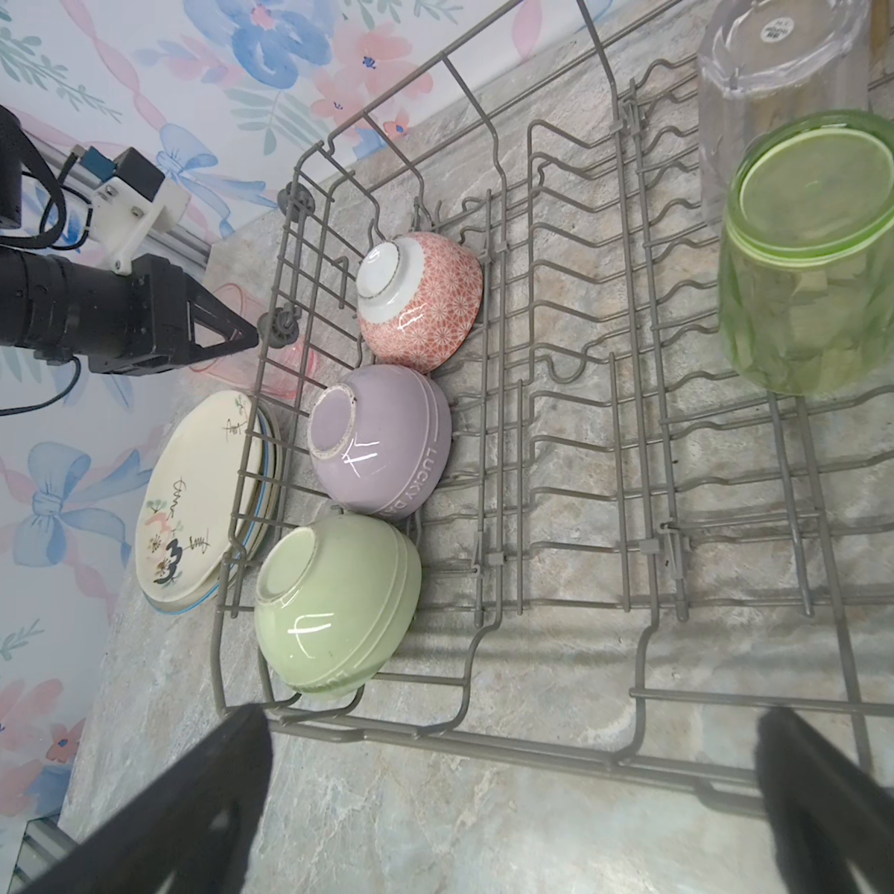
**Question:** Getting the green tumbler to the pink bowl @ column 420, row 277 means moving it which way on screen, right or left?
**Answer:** left

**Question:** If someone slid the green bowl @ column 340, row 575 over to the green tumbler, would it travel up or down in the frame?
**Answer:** up

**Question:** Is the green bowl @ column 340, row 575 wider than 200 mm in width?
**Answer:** No.

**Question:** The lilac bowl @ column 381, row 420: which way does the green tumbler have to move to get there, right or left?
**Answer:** left

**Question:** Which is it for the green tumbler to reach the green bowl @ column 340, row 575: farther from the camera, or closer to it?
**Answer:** farther

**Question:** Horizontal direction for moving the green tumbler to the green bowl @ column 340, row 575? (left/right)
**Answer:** left

